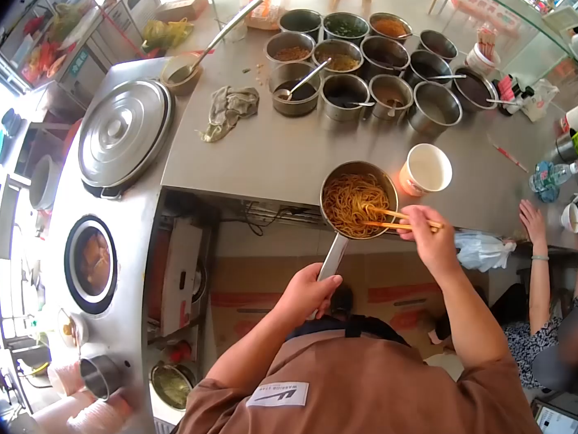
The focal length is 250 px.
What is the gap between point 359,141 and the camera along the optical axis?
0.77 metres

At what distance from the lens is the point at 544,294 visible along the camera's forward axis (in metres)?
0.46

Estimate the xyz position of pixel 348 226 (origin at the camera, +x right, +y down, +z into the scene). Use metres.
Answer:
(0.124, 0.019, 0.519)

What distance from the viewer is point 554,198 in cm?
53.6

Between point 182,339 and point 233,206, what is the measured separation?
81.5cm

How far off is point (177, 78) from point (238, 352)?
84.9 centimetres

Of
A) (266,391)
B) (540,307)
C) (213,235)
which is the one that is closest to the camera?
(266,391)

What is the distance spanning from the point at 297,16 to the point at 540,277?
118.4 centimetres

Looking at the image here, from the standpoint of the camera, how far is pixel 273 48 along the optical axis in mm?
695

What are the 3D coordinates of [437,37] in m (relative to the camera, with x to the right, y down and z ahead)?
(0.490, -0.652, 0.615)

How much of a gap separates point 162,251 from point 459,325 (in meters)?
0.99

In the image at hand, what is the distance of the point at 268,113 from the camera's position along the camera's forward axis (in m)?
0.72

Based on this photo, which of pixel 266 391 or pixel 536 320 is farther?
pixel 536 320

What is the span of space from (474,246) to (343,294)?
27.13 inches

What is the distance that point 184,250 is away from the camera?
0.95m

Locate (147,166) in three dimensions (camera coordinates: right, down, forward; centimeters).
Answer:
(-45.1, -15.4, 70.0)

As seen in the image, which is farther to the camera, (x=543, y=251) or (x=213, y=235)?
(x=213, y=235)

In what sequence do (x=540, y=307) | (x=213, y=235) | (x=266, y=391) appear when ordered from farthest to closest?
1. (x=213, y=235)
2. (x=540, y=307)
3. (x=266, y=391)

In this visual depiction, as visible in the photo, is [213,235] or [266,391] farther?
[213,235]

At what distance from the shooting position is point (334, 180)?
21.76 inches

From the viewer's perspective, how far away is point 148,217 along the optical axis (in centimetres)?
69.2

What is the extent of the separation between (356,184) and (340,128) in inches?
11.15

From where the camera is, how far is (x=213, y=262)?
1385 millimetres
